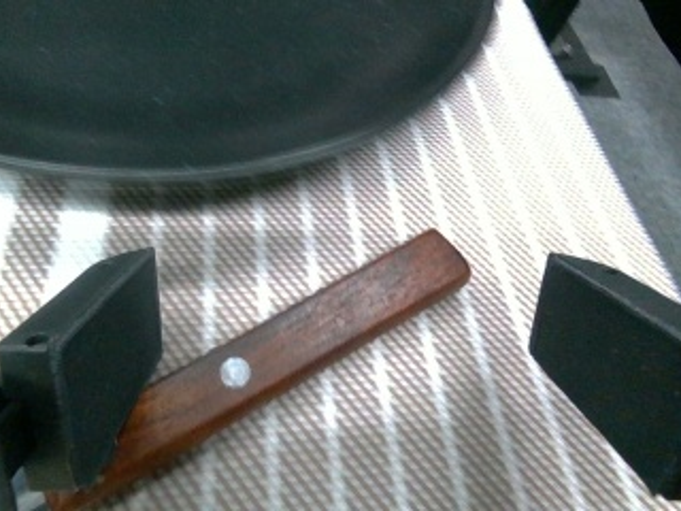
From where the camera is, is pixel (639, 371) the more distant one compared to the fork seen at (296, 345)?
no
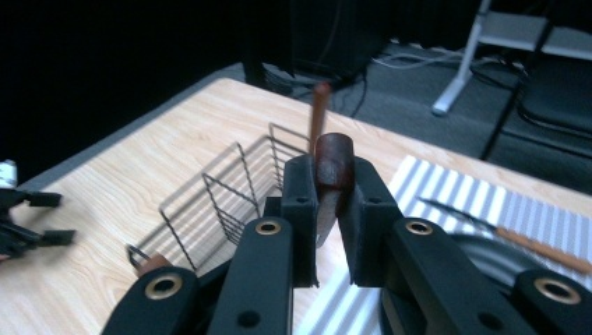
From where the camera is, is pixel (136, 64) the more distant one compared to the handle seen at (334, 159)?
yes
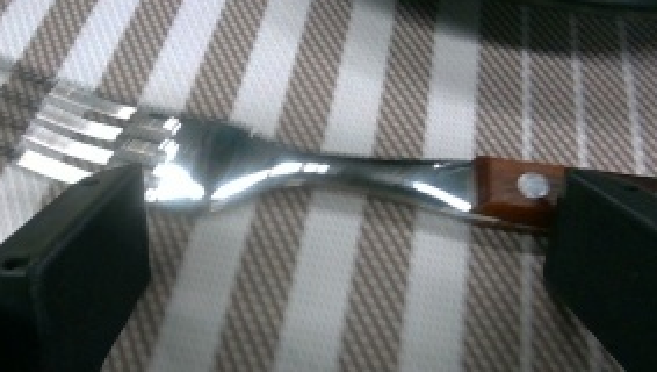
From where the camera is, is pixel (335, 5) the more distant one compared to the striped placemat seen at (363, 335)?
yes
